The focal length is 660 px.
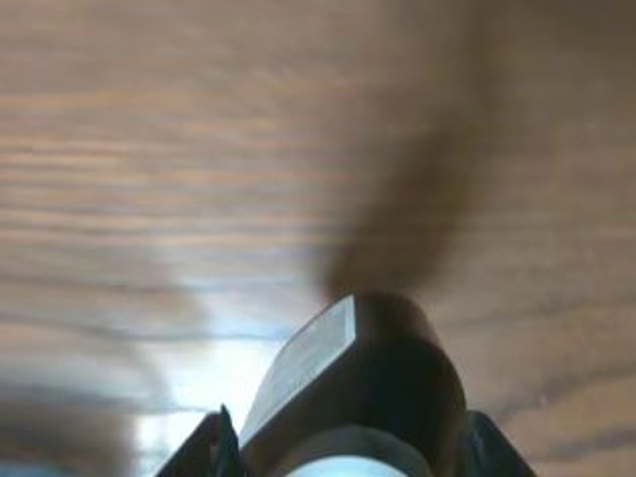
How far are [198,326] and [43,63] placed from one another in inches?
3.93

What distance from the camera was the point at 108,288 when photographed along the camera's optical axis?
0.738 ft

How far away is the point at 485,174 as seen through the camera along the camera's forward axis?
0.21 meters

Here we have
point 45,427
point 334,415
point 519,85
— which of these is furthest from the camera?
point 45,427

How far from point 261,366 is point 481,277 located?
79 millimetres

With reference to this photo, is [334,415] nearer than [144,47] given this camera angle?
Yes

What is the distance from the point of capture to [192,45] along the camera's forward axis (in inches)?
8.28

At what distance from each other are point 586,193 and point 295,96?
0.322ft

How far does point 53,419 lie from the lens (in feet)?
0.77

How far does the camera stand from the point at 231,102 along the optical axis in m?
0.21

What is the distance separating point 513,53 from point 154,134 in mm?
118

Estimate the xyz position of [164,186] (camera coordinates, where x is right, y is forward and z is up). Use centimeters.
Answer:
(-5.0, 21.8, 1.7)

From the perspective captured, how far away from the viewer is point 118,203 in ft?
0.72

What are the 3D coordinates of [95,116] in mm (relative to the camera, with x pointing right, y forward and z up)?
(-72, 217, 40)

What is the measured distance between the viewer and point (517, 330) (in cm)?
21.4

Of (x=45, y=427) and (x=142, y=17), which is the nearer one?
(x=142, y=17)

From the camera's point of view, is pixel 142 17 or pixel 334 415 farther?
pixel 142 17

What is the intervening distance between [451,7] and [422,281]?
88mm

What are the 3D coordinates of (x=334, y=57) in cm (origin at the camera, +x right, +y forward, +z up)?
(0.5, 20.7, 5.7)

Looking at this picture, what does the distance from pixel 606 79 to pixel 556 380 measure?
0.10 metres

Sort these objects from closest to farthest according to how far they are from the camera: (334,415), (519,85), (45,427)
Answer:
(334,415), (519,85), (45,427)

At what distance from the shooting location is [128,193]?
21.9 cm

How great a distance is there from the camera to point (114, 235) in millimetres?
222
